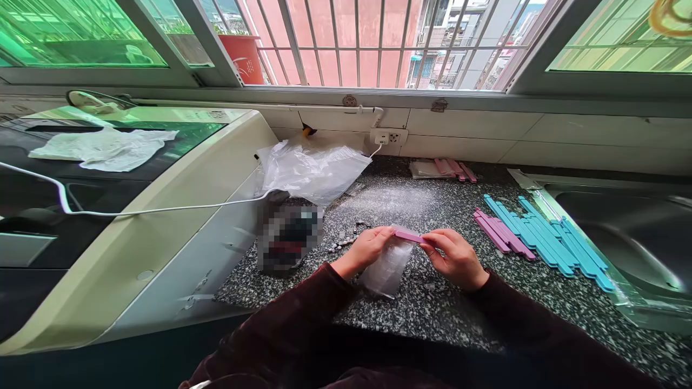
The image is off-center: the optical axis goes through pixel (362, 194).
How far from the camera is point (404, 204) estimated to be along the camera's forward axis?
445 millimetres

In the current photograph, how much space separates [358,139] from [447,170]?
0.303 meters

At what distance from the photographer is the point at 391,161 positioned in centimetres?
59.6

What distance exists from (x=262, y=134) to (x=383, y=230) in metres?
0.438

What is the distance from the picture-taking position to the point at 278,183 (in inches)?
16.76

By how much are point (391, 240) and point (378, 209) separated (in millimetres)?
145

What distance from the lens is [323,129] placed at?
0.577m

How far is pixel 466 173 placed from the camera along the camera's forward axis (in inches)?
20.46

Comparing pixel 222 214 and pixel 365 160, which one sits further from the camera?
pixel 365 160

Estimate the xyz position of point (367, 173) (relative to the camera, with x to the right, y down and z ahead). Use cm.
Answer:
(1.7, -9.0, 54.9)

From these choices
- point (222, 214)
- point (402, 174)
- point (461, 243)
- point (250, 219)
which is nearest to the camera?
point (461, 243)

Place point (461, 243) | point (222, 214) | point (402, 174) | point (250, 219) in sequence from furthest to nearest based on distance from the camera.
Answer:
point (402, 174)
point (250, 219)
point (222, 214)
point (461, 243)

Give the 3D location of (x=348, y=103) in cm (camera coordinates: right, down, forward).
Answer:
(-3.7, -33.6, 47.4)

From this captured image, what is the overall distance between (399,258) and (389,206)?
0.608 feet

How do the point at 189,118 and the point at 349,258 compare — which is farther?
the point at 189,118

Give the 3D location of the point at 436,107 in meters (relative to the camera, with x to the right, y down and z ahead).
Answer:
(0.197, -0.304, 0.449)

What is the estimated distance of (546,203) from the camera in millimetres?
444

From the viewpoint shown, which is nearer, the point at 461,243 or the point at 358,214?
the point at 461,243

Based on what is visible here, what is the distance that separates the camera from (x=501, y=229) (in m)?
0.378

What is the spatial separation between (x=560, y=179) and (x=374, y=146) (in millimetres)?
570

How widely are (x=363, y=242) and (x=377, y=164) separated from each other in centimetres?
39.3

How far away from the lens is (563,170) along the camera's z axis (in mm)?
560

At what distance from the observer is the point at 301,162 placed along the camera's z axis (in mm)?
440
